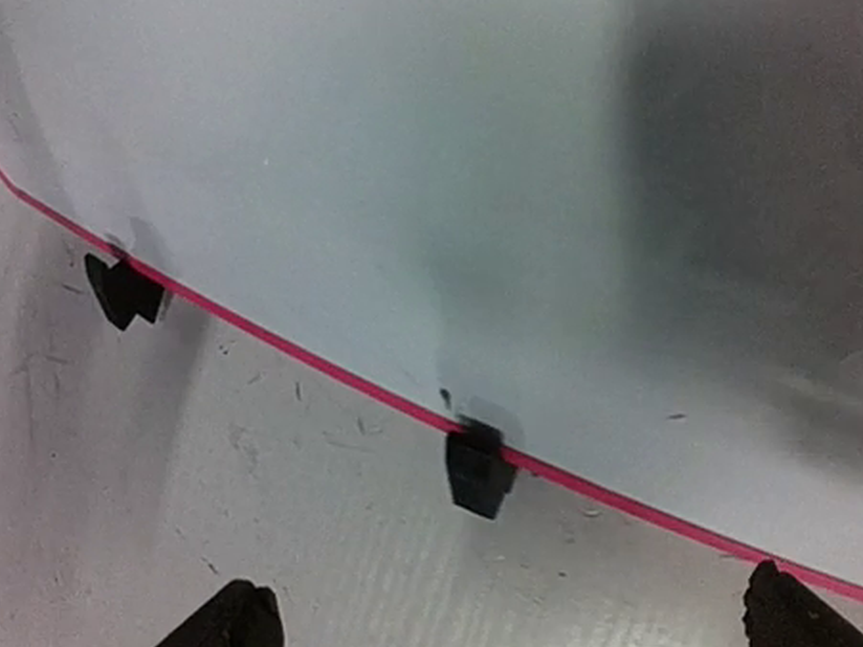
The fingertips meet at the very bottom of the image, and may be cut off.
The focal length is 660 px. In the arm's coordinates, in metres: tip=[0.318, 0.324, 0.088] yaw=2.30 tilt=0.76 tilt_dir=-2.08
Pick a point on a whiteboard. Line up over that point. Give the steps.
Whiteboard: at (645, 152)
Spot straight below the gripper: (611, 538)
Error right in the image ≈ 0.022 m
Error up in the image ≈ 0.070 m
Image right, in the arm's axes = (cos(yaw), sin(yaw)) = (cos(2.30), sin(2.30)) = (-0.666, 0.746)
Image up, in the arm's axes = (-sin(yaw), cos(yaw)) = (-0.746, -0.666)
Move = error right × image right + error up × image up = 0.022 × (-0.666, 0.746) + 0.070 × (-0.746, -0.666) = (-0.067, -0.030) m
Goal = tip + move = (0.318, 0.324) + (-0.067, -0.030) = (0.251, 0.294) m
Length of the move = √((-0.067)² + (-0.030)²) = 0.073 m
Lined up before the move (within 0.02 m)? 0.073 ≥ 0.02, so no
